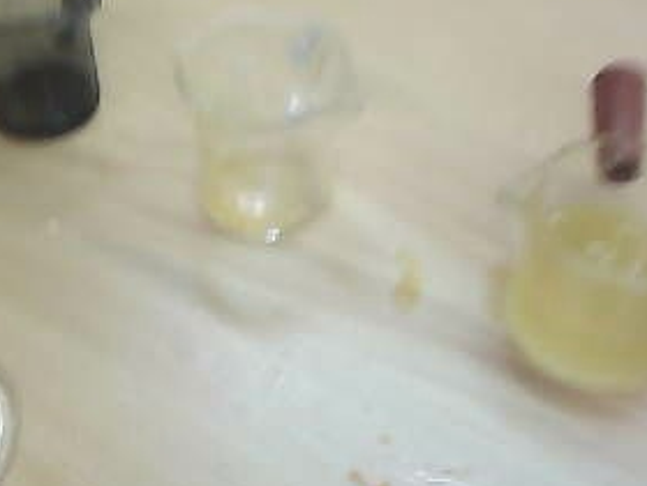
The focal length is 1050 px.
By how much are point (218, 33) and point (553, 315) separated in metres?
0.20

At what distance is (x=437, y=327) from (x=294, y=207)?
0.237ft

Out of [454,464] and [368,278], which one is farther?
[368,278]

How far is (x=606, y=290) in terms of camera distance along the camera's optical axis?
348mm

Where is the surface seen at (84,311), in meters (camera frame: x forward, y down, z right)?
(0.368, 0.025, -0.085)

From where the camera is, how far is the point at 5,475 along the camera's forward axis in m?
0.33

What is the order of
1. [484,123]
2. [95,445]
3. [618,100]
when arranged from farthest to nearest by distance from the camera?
[484,123] > [618,100] > [95,445]

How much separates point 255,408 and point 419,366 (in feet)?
0.18

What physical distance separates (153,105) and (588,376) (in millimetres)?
200

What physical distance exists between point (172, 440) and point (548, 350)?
125 millimetres

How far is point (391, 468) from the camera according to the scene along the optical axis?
336 mm

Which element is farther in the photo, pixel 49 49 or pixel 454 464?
pixel 49 49

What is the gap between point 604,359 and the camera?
1.163 ft

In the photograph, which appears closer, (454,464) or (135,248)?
(454,464)

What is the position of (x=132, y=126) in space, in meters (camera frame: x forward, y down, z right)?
(0.426, -0.048, -0.078)

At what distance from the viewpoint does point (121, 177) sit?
0.41 metres

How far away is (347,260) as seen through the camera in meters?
0.39

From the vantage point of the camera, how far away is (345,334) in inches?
14.38

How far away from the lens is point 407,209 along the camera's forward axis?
40.1 centimetres

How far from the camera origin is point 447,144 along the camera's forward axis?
423mm

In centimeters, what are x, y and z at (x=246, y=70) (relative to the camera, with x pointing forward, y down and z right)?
(44.9, -7.4, -3.3)

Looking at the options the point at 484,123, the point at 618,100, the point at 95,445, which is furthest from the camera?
the point at 484,123

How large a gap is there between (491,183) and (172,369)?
5.64 inches
